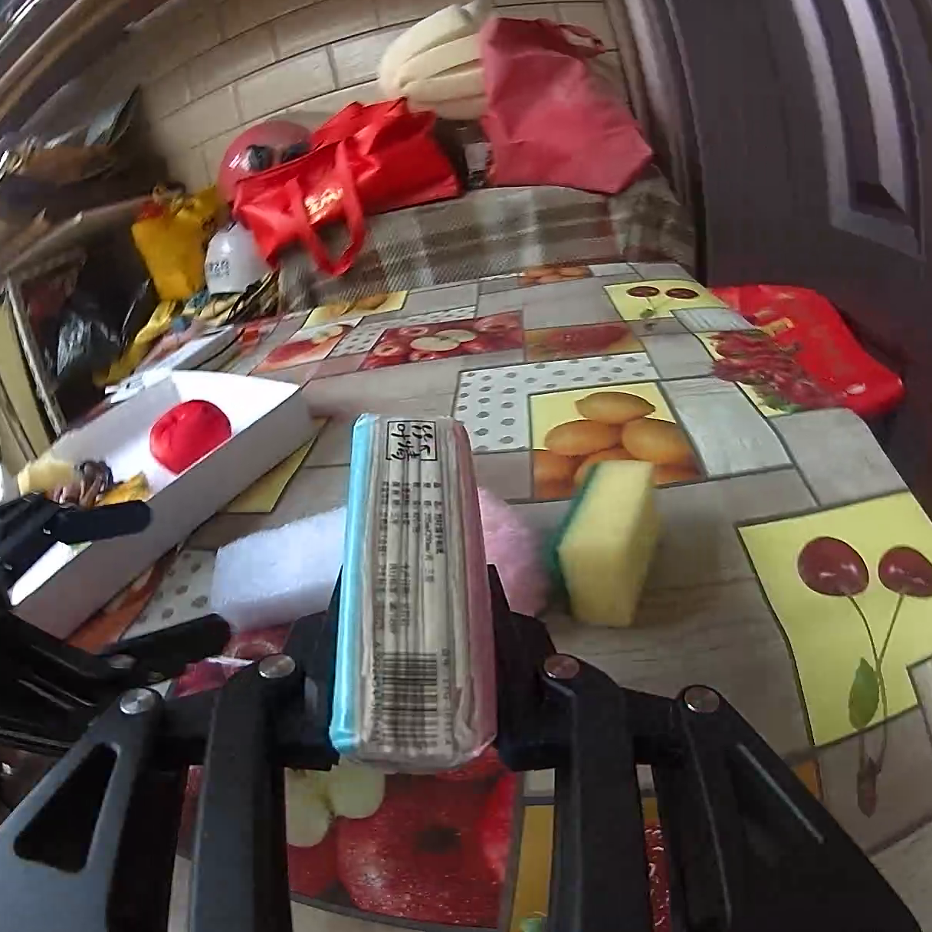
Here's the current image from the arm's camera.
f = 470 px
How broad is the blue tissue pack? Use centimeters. Approximately 2.6 centimeters
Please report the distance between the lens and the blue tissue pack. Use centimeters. Approximately 8.1 centimeters
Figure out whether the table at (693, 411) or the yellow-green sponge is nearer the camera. The yellow-green sponge
